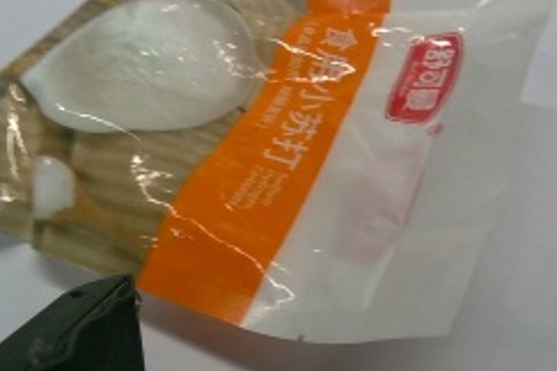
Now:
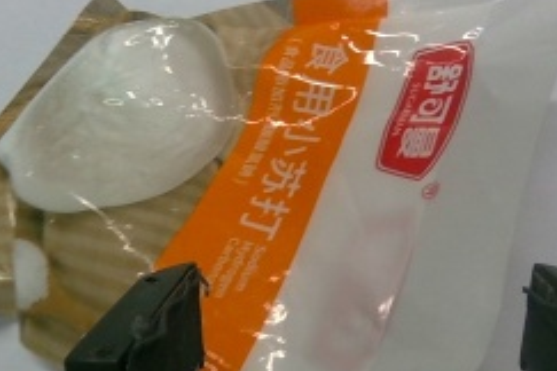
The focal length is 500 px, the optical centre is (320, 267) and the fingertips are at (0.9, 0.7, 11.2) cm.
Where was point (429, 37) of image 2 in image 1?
[425, 30]
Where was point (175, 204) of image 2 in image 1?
[203, 136]
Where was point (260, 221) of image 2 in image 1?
[281, 155]
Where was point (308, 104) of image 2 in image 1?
[322, 71]
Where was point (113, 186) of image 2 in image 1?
[143, 117]
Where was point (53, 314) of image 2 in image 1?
[78, 221]
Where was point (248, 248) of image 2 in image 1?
[272, 174]
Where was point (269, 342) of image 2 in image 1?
[296, 242]
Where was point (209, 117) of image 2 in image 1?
[234, 74]
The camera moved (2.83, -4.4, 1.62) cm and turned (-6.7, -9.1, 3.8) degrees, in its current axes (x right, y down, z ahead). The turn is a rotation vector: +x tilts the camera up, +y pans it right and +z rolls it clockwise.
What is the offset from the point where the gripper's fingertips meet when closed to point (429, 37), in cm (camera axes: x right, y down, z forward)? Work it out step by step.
Match in image 1: (425, 30)
Lens distortion: small
With the camera's turn undone = (425, 30) rotated by (6.7, 9.1, -3.8) degrees = (502, -70)
Disparity in y = -70 - 37 = -107 px
Pixels from centre = -70 - 267 = -337 px
Depth = (focal length * move down - pixels from centre * move ahead) / disparity = (500 * (-4.4) - (-337) * 1.62) / (-107) = (-2200 - (-545.94)) / (-107) = -1654.06 / (-107) = 15.5 cm
Right of the camera = (x - centre x) * depth / focal length = (429 - 320) * 15.5 / 500 = 3.4 cm
Down from the camera = (y - centre y) * depth / focal length = (37 - 267) * 15.5 / 500 = -7.1 cm
From the fingertips = (right, down, depth) - fingertips = (3.4, -7.1, 15.5) - (0.9, 0.7, 11.2) = (2.5, -7.8, 4.3) cm
If I closed now, would that point be between the fingertips? no
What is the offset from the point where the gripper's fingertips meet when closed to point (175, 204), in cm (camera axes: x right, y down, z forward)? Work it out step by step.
Match in image 1: (203, 136)
Lens distortion: small
With the camera's turn undone = (203, 136) rotated by (6.7, 9.1, -3.8) degrees = (271, 81)
Disparity in y = 81 - 204 = -123 px
Pixels from centre = 81 - 267 = -186 px
Depth = (focal length * move down - pixels from centre * move ahead) / disparity = (500 * (-4.4) - (-186) * 1.62) / (-123) = (-2200 - (-301.32)) / (-123) = -1898.68 / (-123) = 15.4 cm
Right of the camera = (x - centre x) * depth / focal length = (175 - 320) * 15.4 / 500 = -4.5 cm
Down from the camera = (y - centre y) * depth / focal length = (204 - 267) * 15.4 / 500 = -1.9 cm
From the fingertips = (right, down, depth) - fingertips = (-4.5, -1.9, 15.4) - (0.9, 0.7, 11.2) = (-5.4, -2.6, 4.2) cm
If I closed now, would that point be between the fingertips? no
